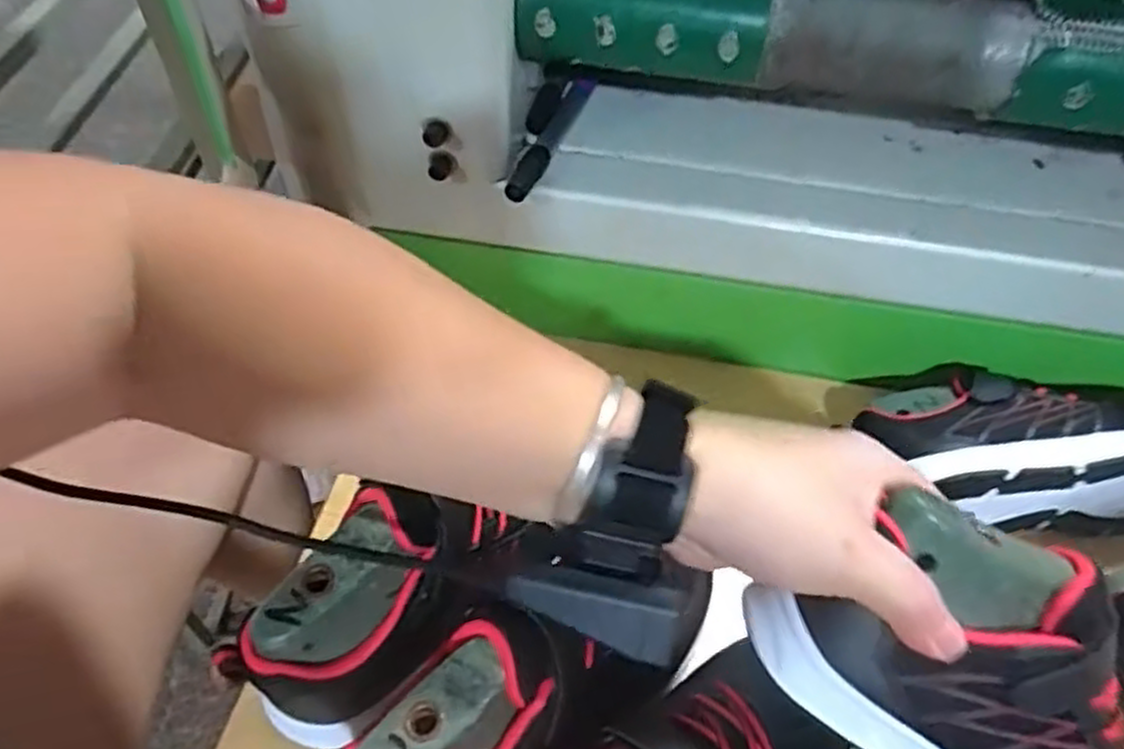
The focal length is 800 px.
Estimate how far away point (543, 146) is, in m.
0.51
